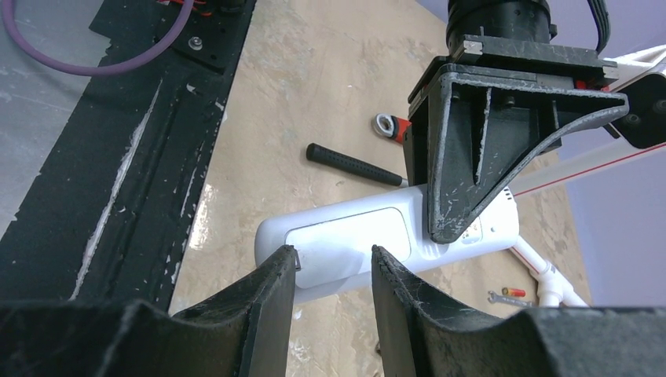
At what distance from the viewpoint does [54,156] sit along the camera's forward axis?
250 mm

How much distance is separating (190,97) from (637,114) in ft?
1.14

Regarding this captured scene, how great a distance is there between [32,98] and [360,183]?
30.5 cm

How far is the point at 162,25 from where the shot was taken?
33.1 centimetres

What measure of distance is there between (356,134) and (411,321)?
37.5 cm

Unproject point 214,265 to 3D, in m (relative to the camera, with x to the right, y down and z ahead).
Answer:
(-0.105, 0.061, 0.287)

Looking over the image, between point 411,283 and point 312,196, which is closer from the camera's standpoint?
point 411,283

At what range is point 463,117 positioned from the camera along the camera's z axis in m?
0.17

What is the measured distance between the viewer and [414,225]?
17.0 centimetres

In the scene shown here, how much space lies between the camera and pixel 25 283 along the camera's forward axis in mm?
219

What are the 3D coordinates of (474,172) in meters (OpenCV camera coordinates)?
(0.068, -0.010, 0.170)

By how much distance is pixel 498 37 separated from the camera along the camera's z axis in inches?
7.15

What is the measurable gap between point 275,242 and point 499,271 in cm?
44.0

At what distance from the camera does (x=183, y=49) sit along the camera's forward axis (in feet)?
1.09

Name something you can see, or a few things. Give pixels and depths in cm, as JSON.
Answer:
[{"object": "black handle", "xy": [353, 165], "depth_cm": 39.0}]

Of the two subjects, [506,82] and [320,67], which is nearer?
[506,82]

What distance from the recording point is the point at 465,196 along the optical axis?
0.17m

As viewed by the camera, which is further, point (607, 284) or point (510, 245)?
point (607, 284)
